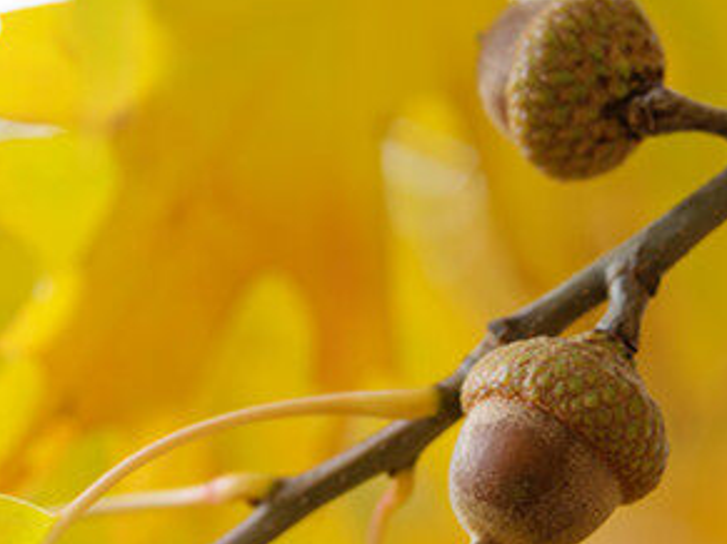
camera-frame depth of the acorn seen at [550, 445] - 6.3 inches
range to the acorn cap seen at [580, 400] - 6.4 inches
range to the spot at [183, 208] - 8.6 inches
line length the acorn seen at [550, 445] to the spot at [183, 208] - 2.6 inches
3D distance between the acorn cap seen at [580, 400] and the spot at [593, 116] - 1.2 inches
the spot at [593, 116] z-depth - 7.3 inches
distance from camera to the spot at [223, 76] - 8.8 inches
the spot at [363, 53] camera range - 9.3 inches
